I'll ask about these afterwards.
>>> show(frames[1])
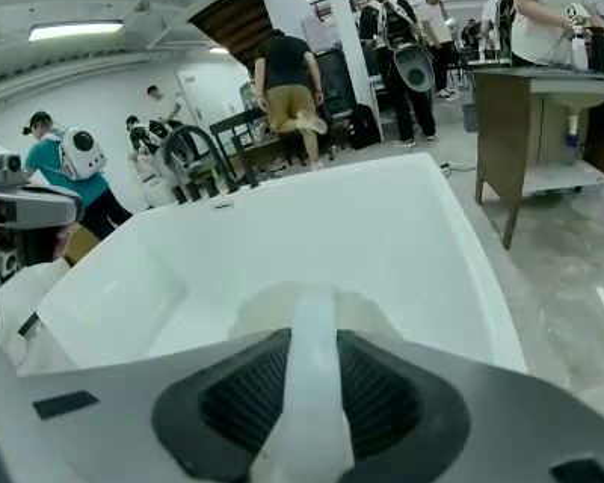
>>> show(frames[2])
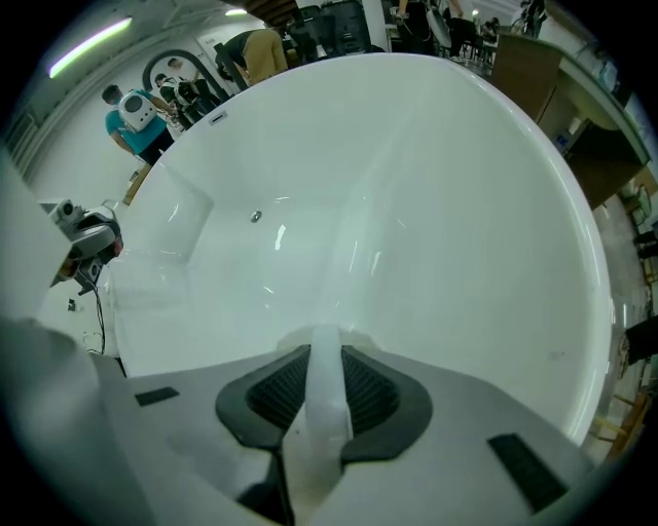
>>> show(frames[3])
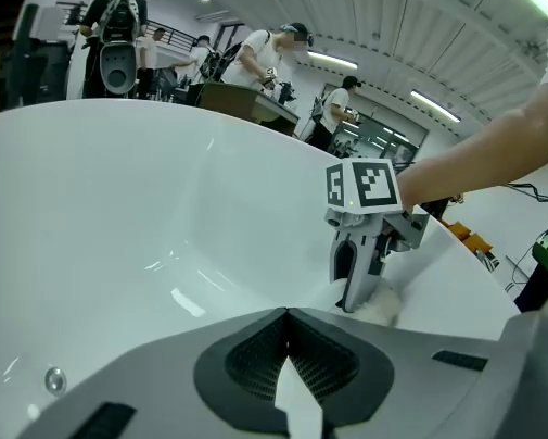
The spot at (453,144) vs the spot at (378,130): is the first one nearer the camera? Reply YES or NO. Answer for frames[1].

YES

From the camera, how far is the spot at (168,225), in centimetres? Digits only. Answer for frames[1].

100.9

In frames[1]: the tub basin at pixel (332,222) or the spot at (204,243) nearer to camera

tub basin at pixel (332,222)

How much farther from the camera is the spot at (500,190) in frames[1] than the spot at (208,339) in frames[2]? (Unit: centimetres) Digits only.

24.9

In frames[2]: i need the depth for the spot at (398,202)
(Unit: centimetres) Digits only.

39.8

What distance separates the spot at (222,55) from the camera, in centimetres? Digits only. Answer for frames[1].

434.0

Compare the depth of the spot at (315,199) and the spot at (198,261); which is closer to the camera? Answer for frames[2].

spot at (315,199)

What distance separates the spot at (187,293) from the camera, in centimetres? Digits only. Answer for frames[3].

41.4

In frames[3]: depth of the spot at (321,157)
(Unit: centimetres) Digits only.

40.0

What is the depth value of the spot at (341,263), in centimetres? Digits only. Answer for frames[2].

51.5

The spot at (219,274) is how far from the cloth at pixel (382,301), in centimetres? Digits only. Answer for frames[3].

44.4

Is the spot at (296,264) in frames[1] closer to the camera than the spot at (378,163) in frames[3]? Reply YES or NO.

NO

